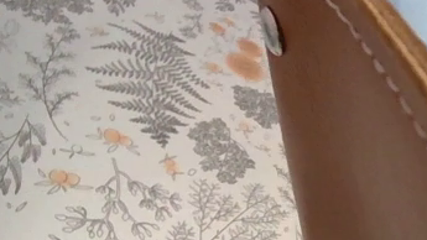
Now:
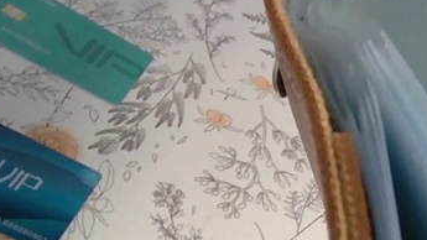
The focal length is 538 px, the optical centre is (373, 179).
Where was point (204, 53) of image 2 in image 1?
[43, 113]
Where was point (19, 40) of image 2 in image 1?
out of view
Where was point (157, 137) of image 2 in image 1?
out of view
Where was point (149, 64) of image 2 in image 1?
out of view
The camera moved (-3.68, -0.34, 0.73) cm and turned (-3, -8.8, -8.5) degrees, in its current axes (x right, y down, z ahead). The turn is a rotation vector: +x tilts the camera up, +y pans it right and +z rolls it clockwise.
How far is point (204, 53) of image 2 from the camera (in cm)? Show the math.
Match in image 1: (43, 113)
Lens distortion: too large to triangulate
Depth by eye: about 38.0 cm
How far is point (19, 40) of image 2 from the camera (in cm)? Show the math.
Match in image 1: out of view, so can't triangulate
Depth by eye: about 30.0 cm
